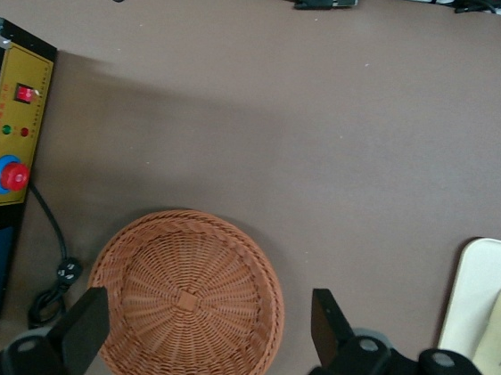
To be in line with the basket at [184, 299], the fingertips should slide 0.07 m to the left.
